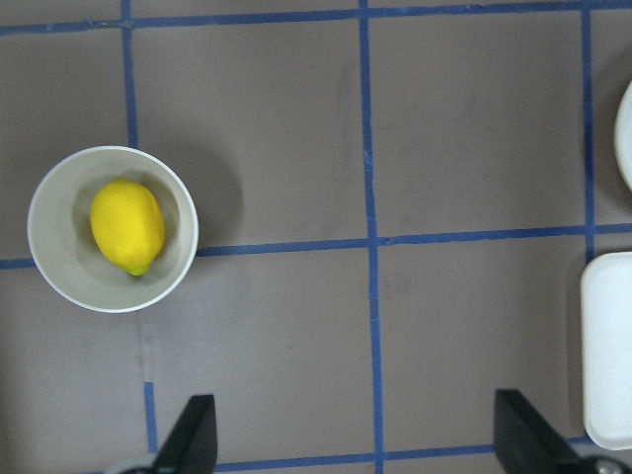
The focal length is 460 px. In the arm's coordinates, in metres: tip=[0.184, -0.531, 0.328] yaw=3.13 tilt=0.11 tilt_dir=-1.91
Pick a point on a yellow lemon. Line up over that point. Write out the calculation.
Yellow lemon: at (125, 216)
Where the gripper would land: (319, 290)
Error right in the picture ≈ -0.178 m
Error up in the picture ≈ 0.081 m
Picture right, in the arm's axes = (cos(yaw), sin(yaw)) = (cos(3.13), sin(3.13)) = (-1.000, 0.012)
Picture up, in the arm's axes = (-sin(yaw), cos(yaw)) = (-0.012, -1.000)
Move = error right × picture right + error up × picture up = -0.178 × (-1.000, 0.012) + 0.081 × (-0.012, -1.000) = (0.177, -0.083) m
Target = tip + move = (0.184, -0.531) + (0.177, -0.083) = (0.361, -0.614) m
Distance to move = √(0.177² + (-0.083)²) = 0.195 m
Lined up before moving (within 0.02 m)? 0.195 ≥ 0.02, so no
